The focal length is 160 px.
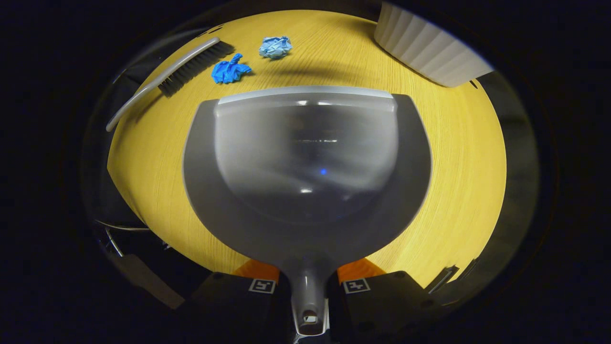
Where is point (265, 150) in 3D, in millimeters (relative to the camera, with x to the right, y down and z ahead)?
(-37, -26, 133)

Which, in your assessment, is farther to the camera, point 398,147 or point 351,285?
point 398,147

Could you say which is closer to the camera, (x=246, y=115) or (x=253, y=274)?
(x=253, y=274)

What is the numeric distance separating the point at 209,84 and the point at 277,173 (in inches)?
6.67

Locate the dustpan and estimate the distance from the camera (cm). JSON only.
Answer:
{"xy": [305, 162], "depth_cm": 13.3}

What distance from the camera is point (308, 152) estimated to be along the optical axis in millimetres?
132

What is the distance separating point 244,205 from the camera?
136 mm

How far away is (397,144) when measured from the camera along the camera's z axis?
0.128 m

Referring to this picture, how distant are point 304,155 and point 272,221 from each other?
0.244 ft

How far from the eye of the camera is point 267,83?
136 mm

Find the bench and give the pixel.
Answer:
(458, 157)

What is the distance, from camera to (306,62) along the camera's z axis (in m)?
0.135

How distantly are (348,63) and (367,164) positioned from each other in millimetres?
143

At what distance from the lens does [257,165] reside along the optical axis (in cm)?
13.5

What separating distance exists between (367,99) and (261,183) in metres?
0.136

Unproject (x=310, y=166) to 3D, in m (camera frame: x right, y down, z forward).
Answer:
(0.003, -0.009, 0.134)

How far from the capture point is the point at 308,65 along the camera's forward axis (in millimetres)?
135

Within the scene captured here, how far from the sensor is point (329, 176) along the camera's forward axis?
0.134m

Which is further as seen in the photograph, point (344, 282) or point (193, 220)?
point (193, 220)
